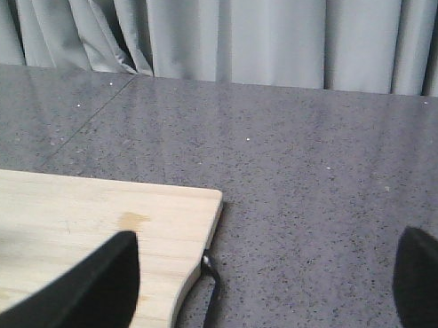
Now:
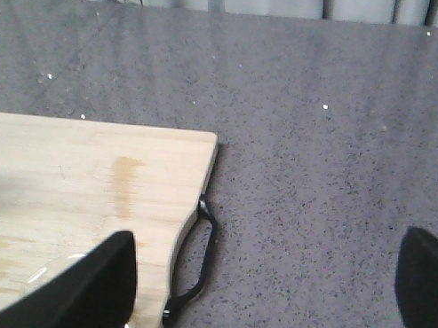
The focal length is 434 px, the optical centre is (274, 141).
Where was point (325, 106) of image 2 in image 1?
[328, 168]
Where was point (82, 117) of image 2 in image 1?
[91, 176]
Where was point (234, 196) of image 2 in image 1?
[237, 252]
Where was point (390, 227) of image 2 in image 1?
hidden
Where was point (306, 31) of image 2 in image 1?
[309, 99]
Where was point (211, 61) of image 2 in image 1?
[218, 126]
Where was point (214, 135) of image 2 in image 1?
[219, 192]
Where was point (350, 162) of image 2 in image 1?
[354, 221]
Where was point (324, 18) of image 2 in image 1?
[325, 88]
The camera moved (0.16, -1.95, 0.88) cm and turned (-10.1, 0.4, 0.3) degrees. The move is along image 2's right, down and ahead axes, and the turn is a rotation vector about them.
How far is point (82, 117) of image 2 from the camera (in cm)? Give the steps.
Match in image 1: (91, 176)
Lens distortion: small
Without the rotation = (91, 176) rotated by (10.1, -0.4, -0.3) degrees = (87, 100)
Parallax in y = 100 - 117 = -17 px
Pixels from centre = 100 - 141 = -41 px
Depth = (focal length * move down - pixels from centre * move ahead) / parallax = (434 * (-1.95) - (-41) * 0.88) / (-17) = (-846.3 - (-36.08)) / (-17) = -810.22 / (-17) = 47.7 cm
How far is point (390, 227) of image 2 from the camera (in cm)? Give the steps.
Match in image 1: hidden, so can't triangulate
Estimated depth ≈ 37.3 cm
